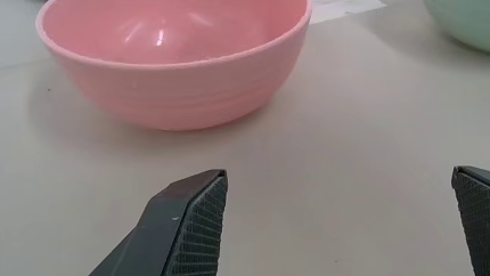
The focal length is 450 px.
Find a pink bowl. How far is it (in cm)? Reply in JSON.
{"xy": [176, 38], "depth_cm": 29.9}
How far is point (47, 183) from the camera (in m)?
0.22
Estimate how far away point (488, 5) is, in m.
0.27
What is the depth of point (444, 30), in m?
0.32
